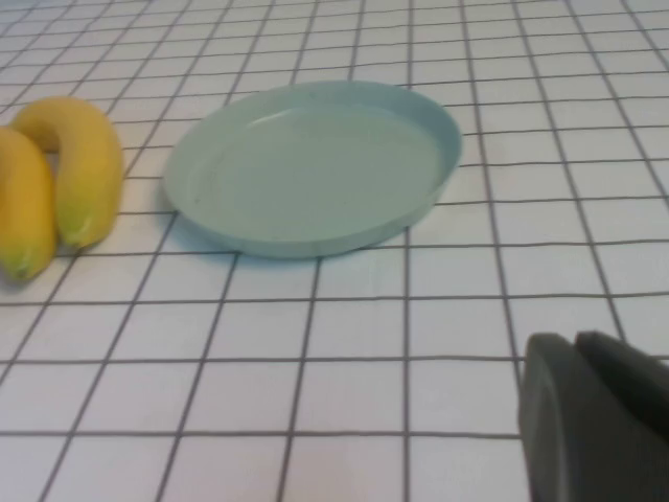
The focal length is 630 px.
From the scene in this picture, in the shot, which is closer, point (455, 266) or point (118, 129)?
point (455, 266)

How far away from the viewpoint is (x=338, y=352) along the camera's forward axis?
0.301 metres

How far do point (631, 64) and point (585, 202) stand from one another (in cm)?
20.0

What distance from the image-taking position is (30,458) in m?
0.271

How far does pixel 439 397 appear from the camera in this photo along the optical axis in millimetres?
276

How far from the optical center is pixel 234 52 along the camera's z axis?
595 millimetres

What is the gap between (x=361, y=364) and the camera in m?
0.294

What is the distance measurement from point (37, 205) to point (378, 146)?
8.51 inches

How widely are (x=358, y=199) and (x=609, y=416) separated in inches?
12.25

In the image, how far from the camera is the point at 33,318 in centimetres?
33.8

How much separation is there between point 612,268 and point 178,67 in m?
0.418

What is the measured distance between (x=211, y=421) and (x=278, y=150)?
0.221 meters

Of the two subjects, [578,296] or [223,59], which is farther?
[223,59]

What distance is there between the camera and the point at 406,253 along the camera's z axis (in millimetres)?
353

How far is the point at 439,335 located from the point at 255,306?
96 mm

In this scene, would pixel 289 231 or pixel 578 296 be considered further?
pixel 289 231

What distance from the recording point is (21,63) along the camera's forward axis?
62.0 centimetres

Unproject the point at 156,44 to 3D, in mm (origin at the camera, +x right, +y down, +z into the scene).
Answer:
(-172, -215, 625)

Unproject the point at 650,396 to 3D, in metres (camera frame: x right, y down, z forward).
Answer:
(0.046, 0.019, 0.092)

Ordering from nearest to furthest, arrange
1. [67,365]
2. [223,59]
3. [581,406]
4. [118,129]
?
[581,406] < [67,365] < [118,129] < [223,59]

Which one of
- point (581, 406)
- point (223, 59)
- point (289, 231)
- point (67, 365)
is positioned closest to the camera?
point (581, 406)

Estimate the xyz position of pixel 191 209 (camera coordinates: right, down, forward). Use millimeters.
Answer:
(-86, -34, 389)

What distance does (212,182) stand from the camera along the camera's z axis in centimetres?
41.6
